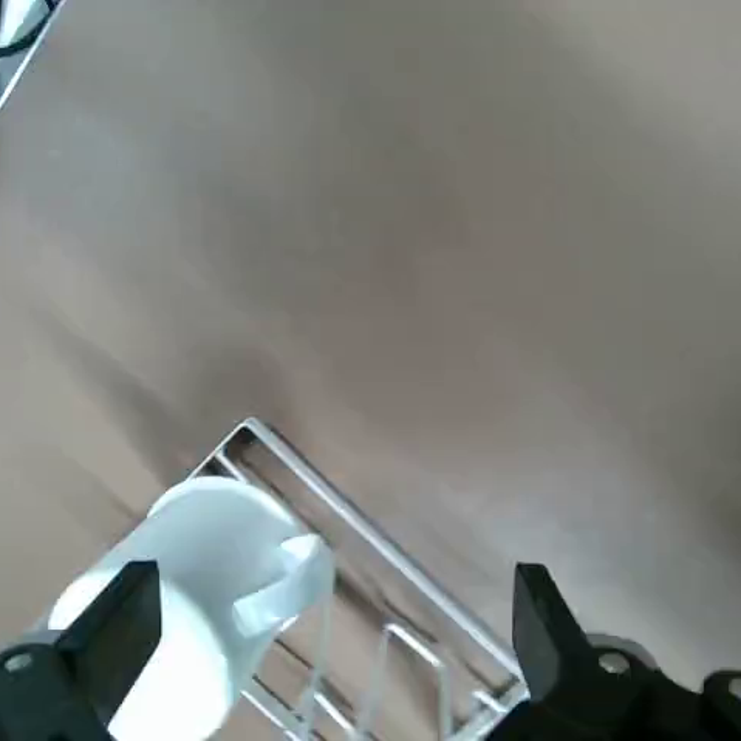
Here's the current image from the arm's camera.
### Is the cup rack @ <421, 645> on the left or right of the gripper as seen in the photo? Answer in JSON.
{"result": "right"}

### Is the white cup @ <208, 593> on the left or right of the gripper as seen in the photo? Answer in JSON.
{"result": "left"}

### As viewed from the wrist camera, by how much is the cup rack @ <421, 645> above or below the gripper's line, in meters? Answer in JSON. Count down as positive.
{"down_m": 0.133}

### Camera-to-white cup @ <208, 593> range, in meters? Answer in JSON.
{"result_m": 0.189}

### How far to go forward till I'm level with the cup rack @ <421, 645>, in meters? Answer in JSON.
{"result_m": 0.185}

